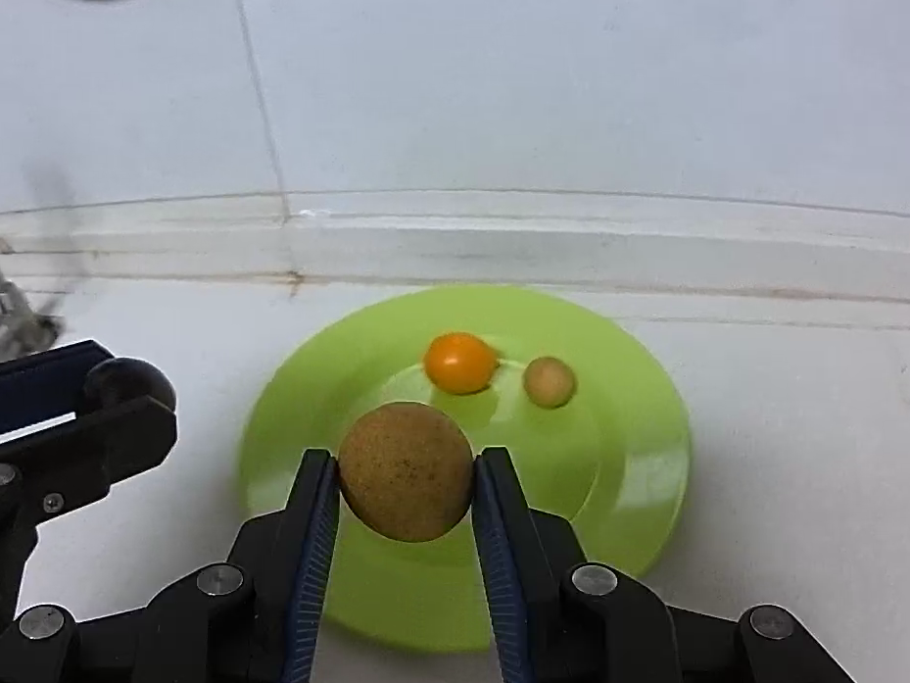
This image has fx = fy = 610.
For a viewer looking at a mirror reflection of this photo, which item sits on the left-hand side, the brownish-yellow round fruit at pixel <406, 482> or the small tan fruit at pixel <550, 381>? the small tan fruit
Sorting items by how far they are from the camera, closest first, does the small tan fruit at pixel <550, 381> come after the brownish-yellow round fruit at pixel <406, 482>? yes
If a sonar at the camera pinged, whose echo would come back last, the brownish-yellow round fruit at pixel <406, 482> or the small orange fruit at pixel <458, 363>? the small orange fruit
